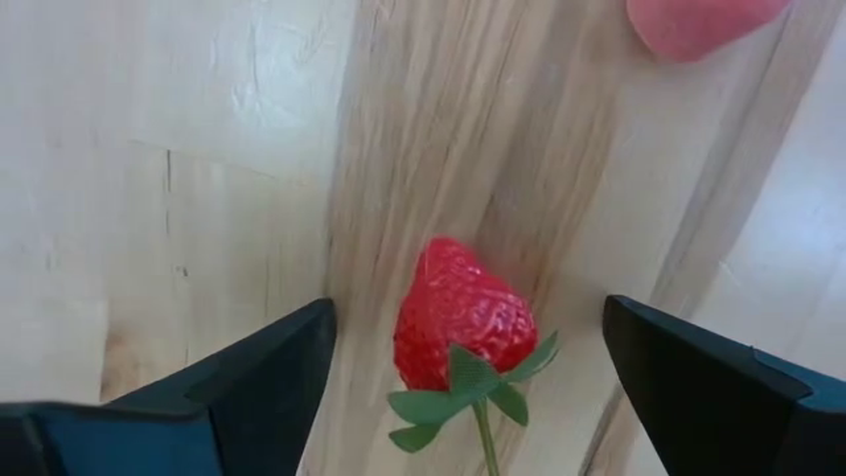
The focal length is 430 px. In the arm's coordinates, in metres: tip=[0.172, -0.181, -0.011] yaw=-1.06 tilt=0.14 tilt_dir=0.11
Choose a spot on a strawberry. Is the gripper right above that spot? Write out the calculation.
Strawberry: pixel (463, 324)
Spot straight below the gripper: (466, 317)
Gap right in the image ≈ -0.005 m
Gap up in the image ≈ 0.008 m
Image right, in the arm's axes = (cos(yaw), sin(yaw)) = (cos(-1.06), sin(-1.06)) = (0.489, -0.872)
Image up, in the arm's axes = (-sin(yaw), cos(yaw)) = (0.872, 0.489)
Move = gap right × image right + gap up × image up = -0.005 × (0.489, -0.872) + 0.008 × (0.872, 0.489) = (0.005, 0.008) m
Target = tip + move = (0.172, -0.181) + (0.005, 0.008) = (0.177, -0.173) m
Length of the move = √(0.005² + 0.008²) = 0.009 m
Lined up (within 0.02 m)? 0.009 < 0.02, so yes
